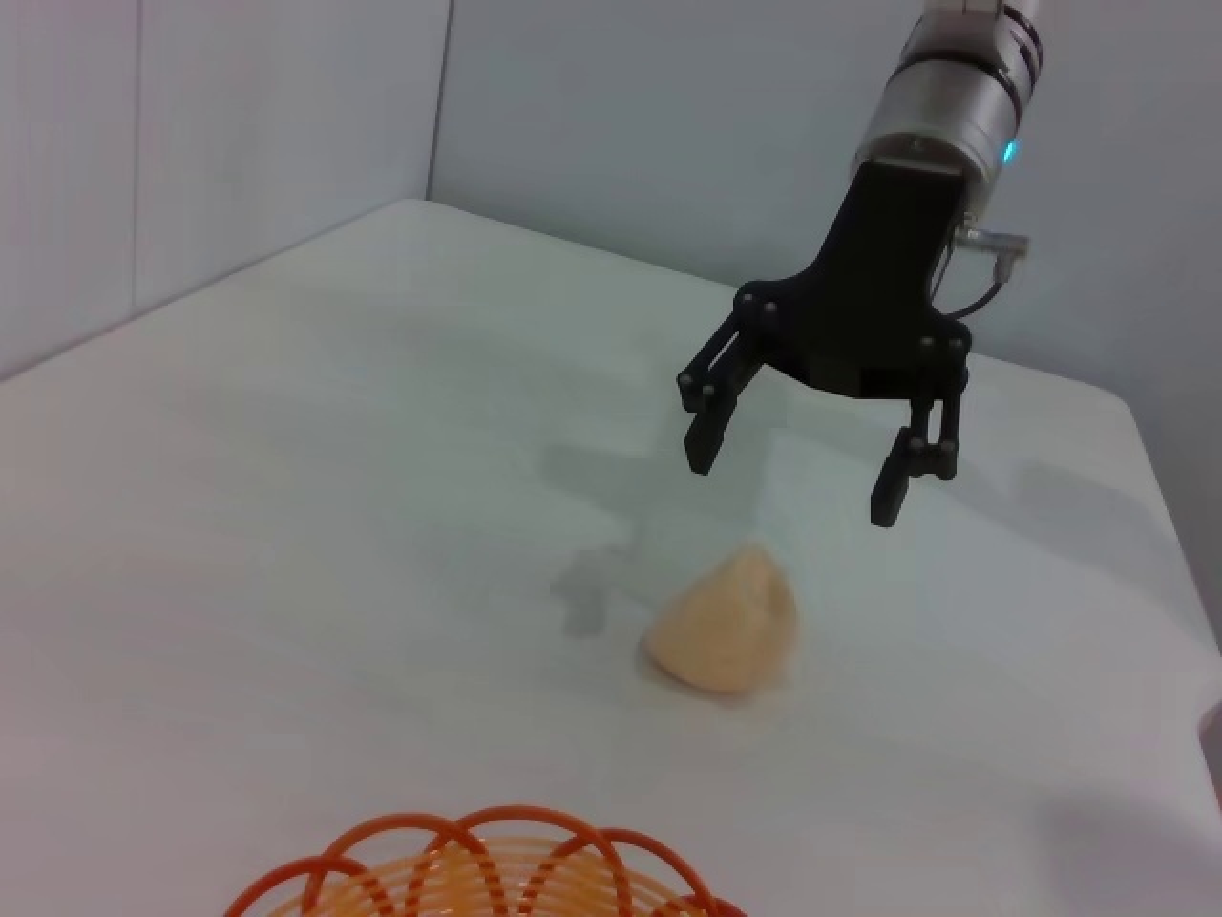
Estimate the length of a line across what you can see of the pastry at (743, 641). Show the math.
True span: about 5.3 cm
Edges: (689, 586), (778, 676)
Span in the image = sqrt((778 - 689)^2 + (676 - 586)^2) = 127 px
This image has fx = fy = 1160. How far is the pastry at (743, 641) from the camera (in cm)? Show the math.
Distance = focal length * true span / span in the image = 1160 * 5.3 / 127 = 48.4 cm
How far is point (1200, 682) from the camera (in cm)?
55.4
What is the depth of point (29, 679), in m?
0.395
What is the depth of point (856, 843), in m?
0.409
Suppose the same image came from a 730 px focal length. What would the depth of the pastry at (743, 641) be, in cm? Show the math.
Distance = focal length * true span / span in the image = 730 * 5.3 / 127 = 30.5 cm
